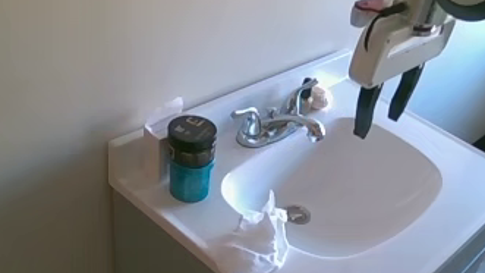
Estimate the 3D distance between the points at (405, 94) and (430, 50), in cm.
7.4
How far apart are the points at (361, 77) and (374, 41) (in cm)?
4.6
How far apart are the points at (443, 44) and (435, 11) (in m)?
0.13
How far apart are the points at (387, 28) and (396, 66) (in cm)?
6.8
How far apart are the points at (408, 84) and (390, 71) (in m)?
0.10
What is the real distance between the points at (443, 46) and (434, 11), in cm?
13.2
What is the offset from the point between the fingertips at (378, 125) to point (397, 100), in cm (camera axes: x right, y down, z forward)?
3.0, -3.8, 0.7
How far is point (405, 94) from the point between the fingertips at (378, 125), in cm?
5.8
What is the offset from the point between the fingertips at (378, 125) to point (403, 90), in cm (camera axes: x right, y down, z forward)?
3.5, -5.1, -0.8
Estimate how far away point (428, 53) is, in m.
0.81
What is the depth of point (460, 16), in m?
0.61
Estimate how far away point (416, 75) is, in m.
0.84
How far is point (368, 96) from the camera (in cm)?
78.5
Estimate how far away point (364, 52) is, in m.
0.72
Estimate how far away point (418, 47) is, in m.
0.78
